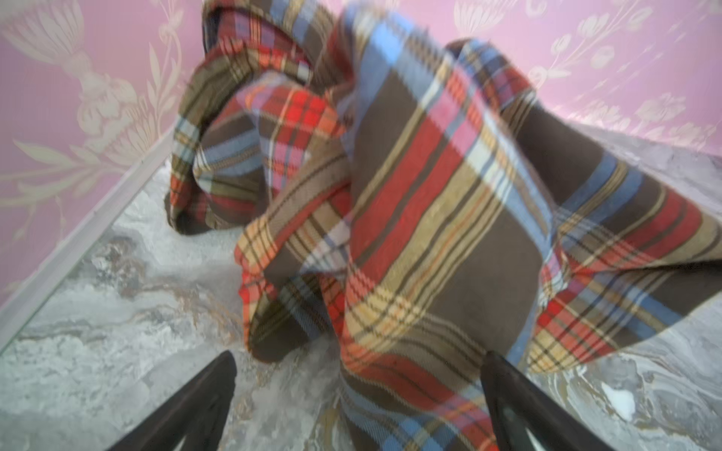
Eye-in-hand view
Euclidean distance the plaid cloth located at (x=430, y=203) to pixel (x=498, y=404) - 0.07 m
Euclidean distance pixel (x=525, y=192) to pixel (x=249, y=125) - 0.13 m
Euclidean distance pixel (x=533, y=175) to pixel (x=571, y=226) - 0.08 m
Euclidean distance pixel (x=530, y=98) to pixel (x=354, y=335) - 0.15 m
